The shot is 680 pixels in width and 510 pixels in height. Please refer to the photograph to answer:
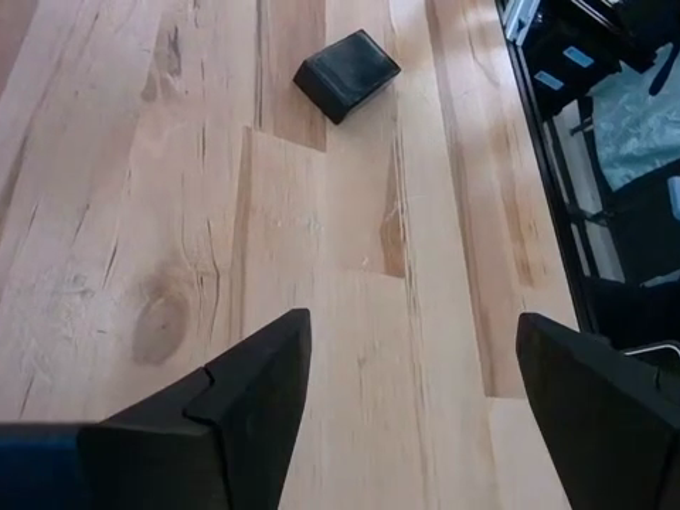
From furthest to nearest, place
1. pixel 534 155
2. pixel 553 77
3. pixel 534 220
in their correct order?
1. pixel 553 77
2. pixel 534 155
3. pixel 534 220

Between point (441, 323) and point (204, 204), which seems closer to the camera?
point (204, 204)

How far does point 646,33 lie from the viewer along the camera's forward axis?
532mm

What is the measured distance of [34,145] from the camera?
173mm

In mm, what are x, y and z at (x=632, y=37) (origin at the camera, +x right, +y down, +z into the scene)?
(363, -270, 540)

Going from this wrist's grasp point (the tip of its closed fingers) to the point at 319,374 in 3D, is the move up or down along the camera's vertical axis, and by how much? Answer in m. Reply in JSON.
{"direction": "down", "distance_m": 0.029}

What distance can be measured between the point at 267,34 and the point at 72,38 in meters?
0.097

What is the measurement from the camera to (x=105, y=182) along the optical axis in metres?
0.180

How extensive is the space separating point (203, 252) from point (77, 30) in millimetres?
110

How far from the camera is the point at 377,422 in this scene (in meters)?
0.192

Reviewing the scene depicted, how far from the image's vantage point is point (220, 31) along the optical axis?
24.0cm

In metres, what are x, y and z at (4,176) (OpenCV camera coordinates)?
(-0.114, -0.027, 0.164)

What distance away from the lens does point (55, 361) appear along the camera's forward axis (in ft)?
0.488

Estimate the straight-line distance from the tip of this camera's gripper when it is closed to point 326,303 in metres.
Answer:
0.099

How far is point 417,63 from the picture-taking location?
31.8 cm

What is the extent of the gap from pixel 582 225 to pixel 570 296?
1963mm

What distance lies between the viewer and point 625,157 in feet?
6.721

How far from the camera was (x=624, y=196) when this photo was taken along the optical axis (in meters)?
2.011

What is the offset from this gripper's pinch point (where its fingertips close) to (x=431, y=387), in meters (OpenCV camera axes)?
(0.025, 0.043, 0.105)

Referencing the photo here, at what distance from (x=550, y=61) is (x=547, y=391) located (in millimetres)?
567

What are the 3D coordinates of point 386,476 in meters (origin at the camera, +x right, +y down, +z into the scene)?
(0.019, 0.090, 0.184)

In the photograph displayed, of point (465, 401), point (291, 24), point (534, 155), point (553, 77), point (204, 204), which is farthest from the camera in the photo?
point (553, 77)

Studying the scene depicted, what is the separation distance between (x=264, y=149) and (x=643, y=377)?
0.621 ft

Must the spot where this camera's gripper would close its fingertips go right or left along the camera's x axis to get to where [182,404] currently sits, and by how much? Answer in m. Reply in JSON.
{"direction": "left", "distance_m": 0.040}

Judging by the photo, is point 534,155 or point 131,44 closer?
point 131,44

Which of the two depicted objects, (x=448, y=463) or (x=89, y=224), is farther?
(x=448, y=463)

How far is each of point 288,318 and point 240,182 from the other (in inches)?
4.79
